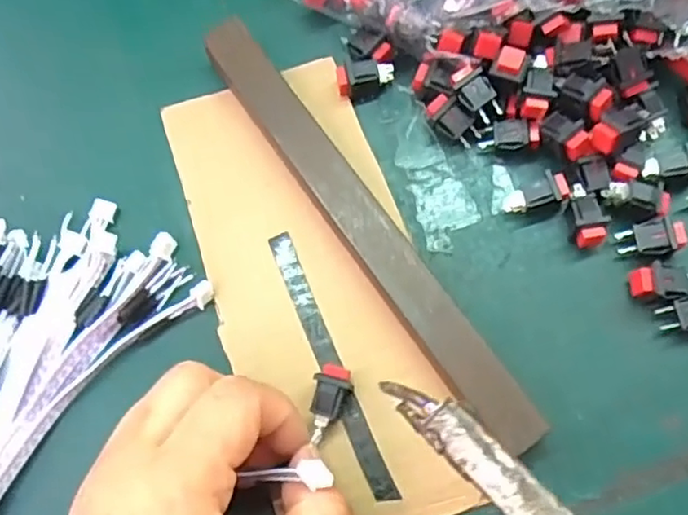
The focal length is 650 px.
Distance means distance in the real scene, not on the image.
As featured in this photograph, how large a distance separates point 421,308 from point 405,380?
0.094 feet

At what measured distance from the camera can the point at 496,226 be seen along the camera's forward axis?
0.892ft

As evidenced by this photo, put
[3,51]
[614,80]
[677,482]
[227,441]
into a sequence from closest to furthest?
[227,441], [677,482], [614,80], [3,51]

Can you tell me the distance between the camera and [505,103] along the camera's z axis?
0.901ft

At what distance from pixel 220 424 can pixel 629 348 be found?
0.523 feet

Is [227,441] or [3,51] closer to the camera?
[227,441]

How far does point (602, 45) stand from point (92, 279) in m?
0.227

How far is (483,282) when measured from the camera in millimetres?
264

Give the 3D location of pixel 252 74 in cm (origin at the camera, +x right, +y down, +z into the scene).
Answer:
(-3.9, -7.8, 27.9)

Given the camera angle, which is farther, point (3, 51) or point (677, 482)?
point (3, 51)

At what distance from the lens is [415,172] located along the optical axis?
280mm

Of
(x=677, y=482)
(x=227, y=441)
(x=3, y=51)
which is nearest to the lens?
(x=227, y=441)

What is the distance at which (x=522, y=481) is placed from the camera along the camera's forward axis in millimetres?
175

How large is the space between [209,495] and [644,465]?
0.520 ft

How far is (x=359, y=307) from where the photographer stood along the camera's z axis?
259 millimetres

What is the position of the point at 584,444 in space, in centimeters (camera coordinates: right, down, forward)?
(9.0, 7.0, 24.2)

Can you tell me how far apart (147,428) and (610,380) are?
169 millimetres

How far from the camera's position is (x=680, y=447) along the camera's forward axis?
0.787 feet

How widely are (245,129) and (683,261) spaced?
0.189 metres

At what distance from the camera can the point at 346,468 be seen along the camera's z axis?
241 mm

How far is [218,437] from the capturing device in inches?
7.54

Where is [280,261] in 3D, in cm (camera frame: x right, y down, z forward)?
(-2.6, 0.2, 26.7)

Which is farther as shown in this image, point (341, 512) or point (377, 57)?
point (377, 57)
